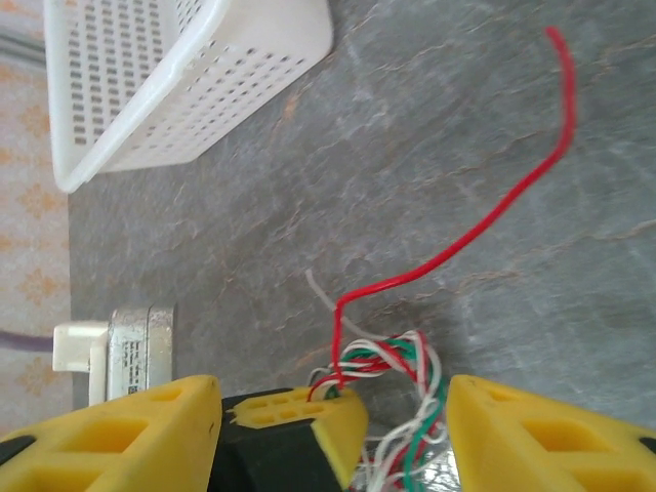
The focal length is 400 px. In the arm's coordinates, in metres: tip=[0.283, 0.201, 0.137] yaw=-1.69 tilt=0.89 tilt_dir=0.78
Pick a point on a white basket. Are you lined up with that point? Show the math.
White basket: at (154, 77)
Going straight down, the gripper lands at: (519, 330)
Error right in the picture ≈ -0.132 m
Error up in the picture ≈ 0.123 m
Picture right, in the arm's axes = (cos(yaw), sin(yaw)) = (cos(-1.69), sin(-1.69)) = (-0.119, -0.993)
Picture up, in the arm's axes = (-sin(yaw), cos(yaw)) = (0.993, -0.119)
Move = error right × picture right + error up × picture up = -0.132 × (-0.119, -0.993) + 0.123 × (0.993, -0.119) = (0.138, 0.116) m
New position = tip + move = (0.283, 0.201) + (0.138, 0.116) = (0.421, 0.317) m
Distance to move = √(0.138² + 0.116²) = 0.180 m
Lined up (within 0.02 m)? 0.180 ≥ 0.02, so no
